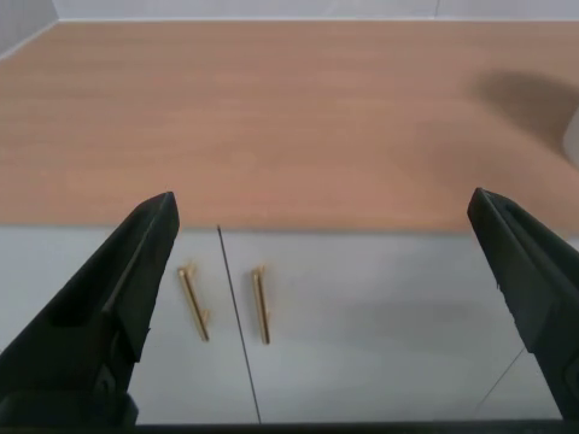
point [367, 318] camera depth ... 53 cm
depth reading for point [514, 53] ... 70 cm
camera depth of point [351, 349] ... 60 cm
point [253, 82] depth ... 60 cm
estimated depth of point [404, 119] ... 52 cm
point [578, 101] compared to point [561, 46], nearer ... Point [578, 101]
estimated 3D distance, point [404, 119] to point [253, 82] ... 23 cm
